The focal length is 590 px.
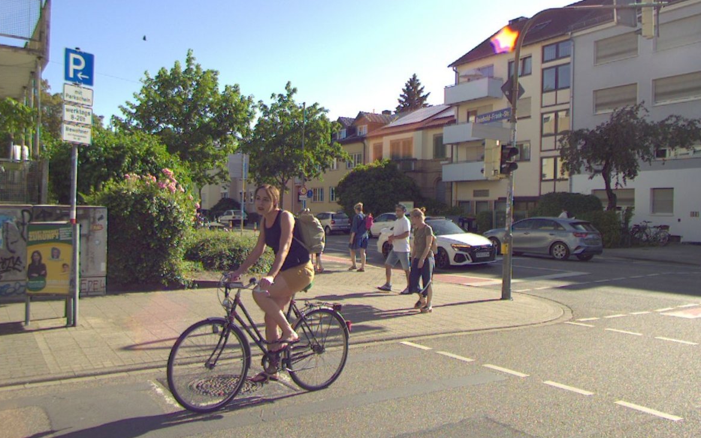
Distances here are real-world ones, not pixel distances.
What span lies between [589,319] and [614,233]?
20.1 m

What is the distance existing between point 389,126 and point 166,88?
2287cm

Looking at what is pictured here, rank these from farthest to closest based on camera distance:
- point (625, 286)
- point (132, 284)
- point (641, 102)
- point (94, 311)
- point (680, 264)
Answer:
point (641, 102) → point (680, 264) → point (625, 286) → point (132, 284) → point (94, 311)

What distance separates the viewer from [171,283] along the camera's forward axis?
10376 millimetres

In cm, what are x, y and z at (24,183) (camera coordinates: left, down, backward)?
(571, -61, -991)

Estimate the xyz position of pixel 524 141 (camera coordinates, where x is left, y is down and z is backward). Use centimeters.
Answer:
(-1153, -499, -4042)

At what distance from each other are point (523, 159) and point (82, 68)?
35.9 metres

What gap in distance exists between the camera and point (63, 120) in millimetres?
7145

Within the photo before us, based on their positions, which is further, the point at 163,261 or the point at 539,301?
the point at 539,301

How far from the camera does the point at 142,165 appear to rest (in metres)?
11.4

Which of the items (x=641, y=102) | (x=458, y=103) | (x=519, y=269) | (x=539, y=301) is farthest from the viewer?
(x=458, y=103)

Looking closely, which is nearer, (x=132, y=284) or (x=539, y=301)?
(x=132, y=284)

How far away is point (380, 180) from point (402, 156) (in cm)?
770

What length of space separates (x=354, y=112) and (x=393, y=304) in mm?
48489

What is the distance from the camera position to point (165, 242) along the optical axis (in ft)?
33.4

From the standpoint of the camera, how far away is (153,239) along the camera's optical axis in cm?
1005

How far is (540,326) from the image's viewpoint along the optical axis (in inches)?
330

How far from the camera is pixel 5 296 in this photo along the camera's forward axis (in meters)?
8.63

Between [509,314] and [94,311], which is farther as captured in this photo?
[509,314]

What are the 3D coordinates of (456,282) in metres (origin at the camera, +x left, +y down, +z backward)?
(-2.37, 1.37, -13.55)

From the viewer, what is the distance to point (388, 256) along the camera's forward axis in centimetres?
1171

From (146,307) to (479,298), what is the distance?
579cm

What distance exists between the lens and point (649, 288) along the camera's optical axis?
12.8 m
